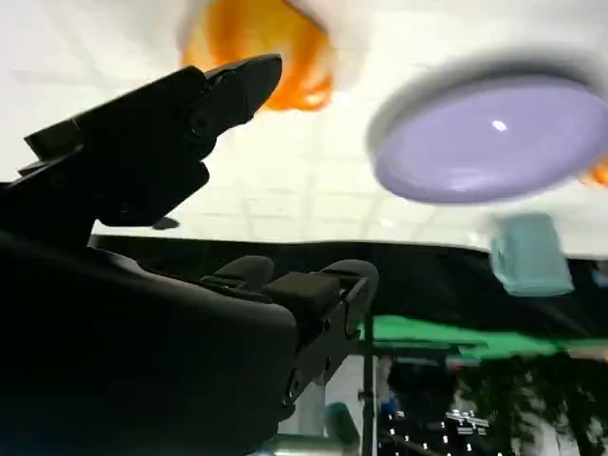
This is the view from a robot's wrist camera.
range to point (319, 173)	16 inches
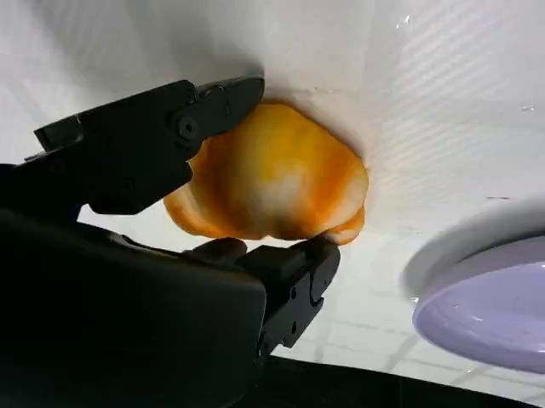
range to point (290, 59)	5 inches
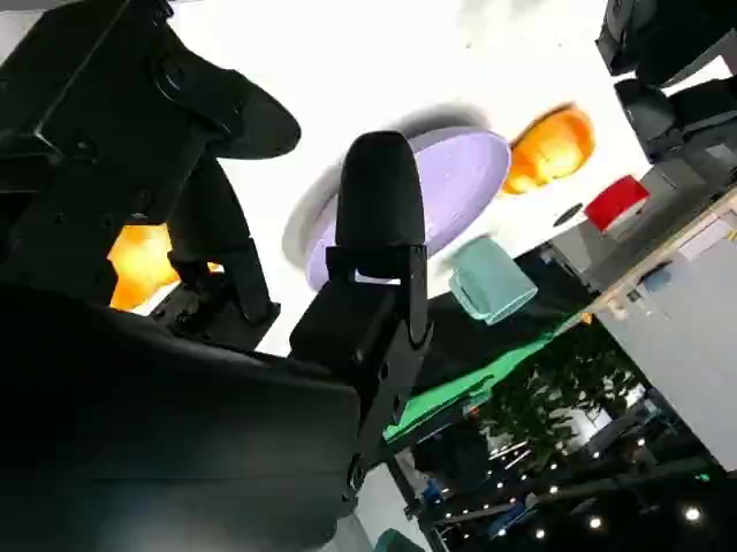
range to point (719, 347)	82 inches
